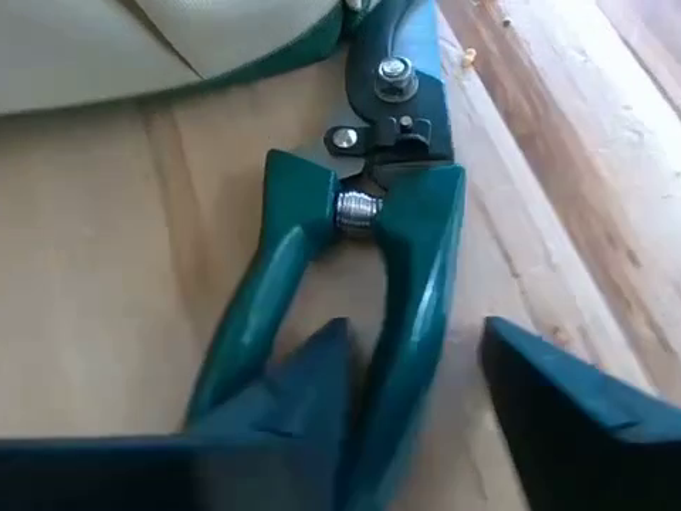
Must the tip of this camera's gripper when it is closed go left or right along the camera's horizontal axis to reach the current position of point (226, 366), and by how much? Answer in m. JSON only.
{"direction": "left", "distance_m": 0.040}

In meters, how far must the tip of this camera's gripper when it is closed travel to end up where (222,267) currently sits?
0.05

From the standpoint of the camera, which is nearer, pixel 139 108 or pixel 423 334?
pixel 423 334

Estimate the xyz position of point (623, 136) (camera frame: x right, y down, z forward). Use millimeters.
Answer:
(67, -28, 102)

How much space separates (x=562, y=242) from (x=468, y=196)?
0.02m

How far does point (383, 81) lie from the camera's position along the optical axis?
0.10 m

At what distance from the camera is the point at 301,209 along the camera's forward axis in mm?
92

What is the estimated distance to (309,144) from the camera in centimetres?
10.1

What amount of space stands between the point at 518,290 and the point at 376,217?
35mm

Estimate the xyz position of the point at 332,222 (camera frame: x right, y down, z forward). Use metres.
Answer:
(-0.001, -0.007, 0.093)

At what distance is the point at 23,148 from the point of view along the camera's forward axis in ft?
0.41

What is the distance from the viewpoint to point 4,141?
12.6 centimetres

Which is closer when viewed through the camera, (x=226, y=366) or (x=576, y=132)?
(x=226, y=366)

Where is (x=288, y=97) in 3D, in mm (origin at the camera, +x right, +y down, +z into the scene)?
(-13, -39, 116)

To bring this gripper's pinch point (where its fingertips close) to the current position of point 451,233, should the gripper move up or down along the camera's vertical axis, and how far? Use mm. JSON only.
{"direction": "up", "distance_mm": 23}

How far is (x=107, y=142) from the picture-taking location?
0.12 m

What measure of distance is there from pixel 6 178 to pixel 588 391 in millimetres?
139

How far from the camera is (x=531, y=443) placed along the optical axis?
79mm

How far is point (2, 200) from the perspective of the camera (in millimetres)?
121

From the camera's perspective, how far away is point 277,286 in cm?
8.8

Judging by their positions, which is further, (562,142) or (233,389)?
(562,142)

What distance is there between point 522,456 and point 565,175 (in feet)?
0.20

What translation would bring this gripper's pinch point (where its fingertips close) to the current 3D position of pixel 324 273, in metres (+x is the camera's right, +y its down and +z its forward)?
(-0.024, -0.015, -0.005)

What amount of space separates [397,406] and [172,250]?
65 mm

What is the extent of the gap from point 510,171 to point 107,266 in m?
0.10
